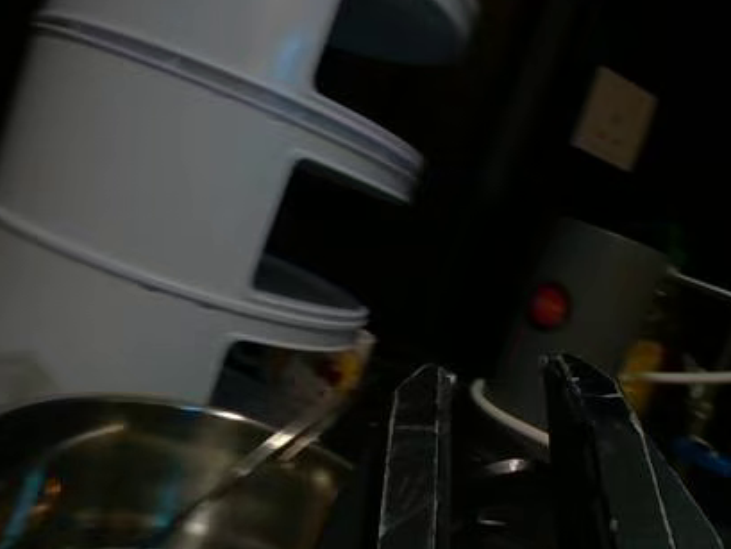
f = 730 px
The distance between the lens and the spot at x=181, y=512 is 10.6 in.
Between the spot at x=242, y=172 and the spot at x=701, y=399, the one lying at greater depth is the spot at x=701, y=399.
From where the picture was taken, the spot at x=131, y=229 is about 14.2 in away.
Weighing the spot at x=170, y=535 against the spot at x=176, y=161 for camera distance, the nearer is the spot at x=170, y=535.
